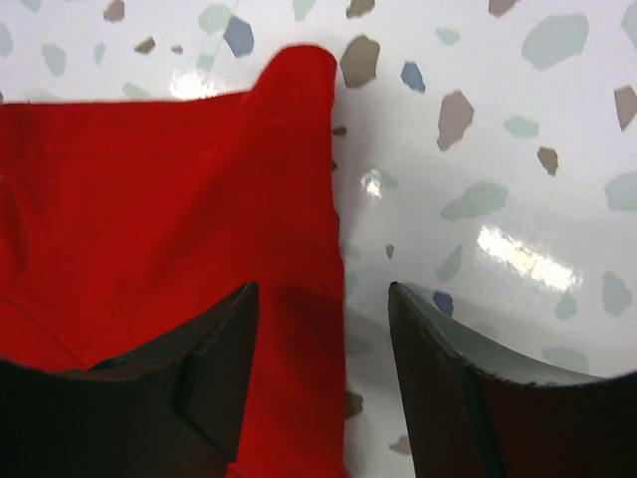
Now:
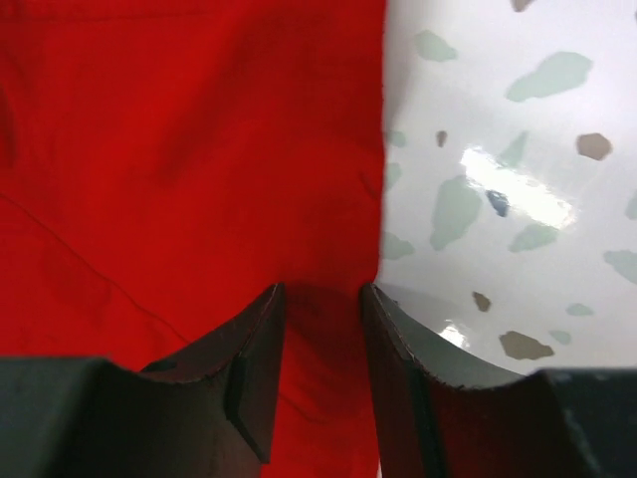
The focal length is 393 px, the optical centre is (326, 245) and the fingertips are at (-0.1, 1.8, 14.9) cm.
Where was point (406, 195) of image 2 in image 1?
[363, 300]
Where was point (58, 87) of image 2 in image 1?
[68, 212]
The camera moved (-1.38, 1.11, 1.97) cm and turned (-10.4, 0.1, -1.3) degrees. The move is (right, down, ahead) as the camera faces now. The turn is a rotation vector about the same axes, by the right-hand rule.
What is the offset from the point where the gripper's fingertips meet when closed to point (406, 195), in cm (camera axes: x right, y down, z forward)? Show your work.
In image 1: (363, 300)
Lens distortion: small
Corrected for the turn = (363, 300) rotated by (10.4, -0.1, 1.3) degrees = (362, 229)
Shift in x = 362 - 406 = -44 px
Pixels from centre = 362 - 326 = 36 px
Depth = (focal length × move right - pixels from centre × move ahead) / shift = (393 × (-1.38) - 36 × 1.97) / (-44) = (-542.34 - 70.92) / (-44) = -613.26 / (-44) = 13.9 cm
Right of the camera = (x - centre x) × depth / focal length = (406 - 326) × 13.9 / 393 = 2.8 cm
Down from the camera = (y - centre y) × depth / focal length = (195 - 245) × 13.9 / 393 = -1.8 cm
From the fingertips = (right, down, depth) - fingertips = (2.8, -1.8, 13.9) - (-0.1, 1.8, 14.9) = (2.9, -3.6, -1.0) cm
Would the fingertips close on that exact spot? no
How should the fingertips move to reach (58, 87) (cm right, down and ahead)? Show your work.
In image 1: (68, 212)
Lens distortion: small
Corrected for the turn = (68, 212) rotated by (10.4, -0.1, 1.3) degrees = (60, 132)
Shift in y = 132 - 87 = 45 px
Pixels from centre = 132 - 245 = -113 px
Depth = (focal length × move down - pixels from centre × move ahead) / shift = (393 × 1.11 - (-113) × 1.97) / 45 = (436.23 - (-222.61)) / 45 = 658.84 / 45 = 14.6 cm
Right of the camera ≈ -10.1 cm
Down from the camera ≈ -6.0 cm
From the fingertips = (right, down, depth) - fingertips = (-10.1, -6.0, 14.6) - (-0.1, 1.8, 14.9) = (-10.0, -7.8, -0.3) cm
Would the fingertips close on that exact spot? no
